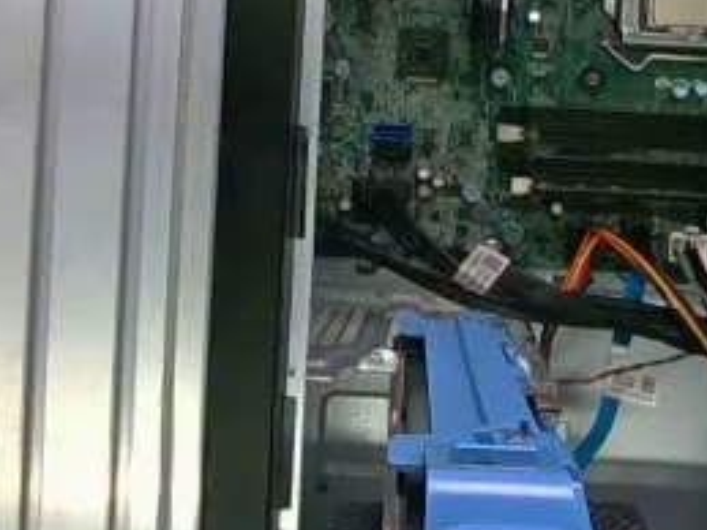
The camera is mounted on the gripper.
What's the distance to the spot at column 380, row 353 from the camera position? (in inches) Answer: 12.7 inches
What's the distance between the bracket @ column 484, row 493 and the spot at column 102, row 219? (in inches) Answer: 15.1 inches
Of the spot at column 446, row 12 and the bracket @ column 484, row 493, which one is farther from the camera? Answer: the spot at column 446, row 12
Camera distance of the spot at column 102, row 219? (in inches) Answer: 19.1 inches
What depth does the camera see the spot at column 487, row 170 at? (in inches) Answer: 17.8 inches
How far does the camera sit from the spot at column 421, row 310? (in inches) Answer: 18.3 inches
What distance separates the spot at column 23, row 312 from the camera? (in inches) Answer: 19.4 inches
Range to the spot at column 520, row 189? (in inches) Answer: 17.0 inches
